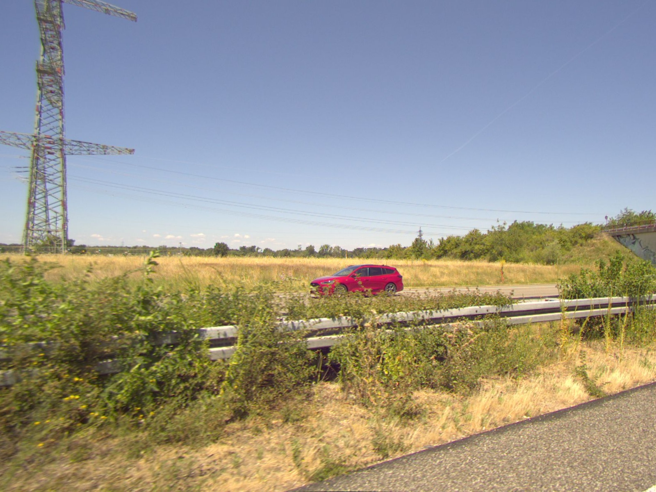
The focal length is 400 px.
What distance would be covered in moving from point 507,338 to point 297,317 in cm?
283

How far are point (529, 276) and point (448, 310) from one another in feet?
119

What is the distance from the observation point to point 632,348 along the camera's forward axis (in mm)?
6143

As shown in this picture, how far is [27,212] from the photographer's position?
79424mm

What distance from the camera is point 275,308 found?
391 centimetres

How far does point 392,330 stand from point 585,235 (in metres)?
68.7

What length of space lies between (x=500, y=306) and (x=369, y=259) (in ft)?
113

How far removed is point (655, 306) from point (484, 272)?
30.6m

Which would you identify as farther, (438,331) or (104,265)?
(104,265)

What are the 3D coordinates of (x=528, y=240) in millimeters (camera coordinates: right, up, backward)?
(37345, 969, -73434)

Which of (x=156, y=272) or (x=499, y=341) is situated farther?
(x=156, y=272)

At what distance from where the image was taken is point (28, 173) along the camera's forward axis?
79.8m

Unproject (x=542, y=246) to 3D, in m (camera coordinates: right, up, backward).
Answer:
(32.84, -0.06, -60.16)

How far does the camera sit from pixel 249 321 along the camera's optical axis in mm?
3864

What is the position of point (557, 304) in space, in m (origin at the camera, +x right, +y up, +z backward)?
(3.27, -0.79, -5.58)

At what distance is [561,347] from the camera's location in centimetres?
565

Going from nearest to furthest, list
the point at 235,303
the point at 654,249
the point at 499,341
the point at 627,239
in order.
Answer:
the point at 235,303
the point at 499,341
the point at 654,249
the point at 627,239

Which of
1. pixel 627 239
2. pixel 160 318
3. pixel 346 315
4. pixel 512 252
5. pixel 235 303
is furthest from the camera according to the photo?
pixel 512 252

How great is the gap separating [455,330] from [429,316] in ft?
1.32

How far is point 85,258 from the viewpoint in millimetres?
27563

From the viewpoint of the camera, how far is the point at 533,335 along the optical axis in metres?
5.72

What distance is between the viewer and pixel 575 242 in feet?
199

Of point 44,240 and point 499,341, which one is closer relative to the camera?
point 44,240
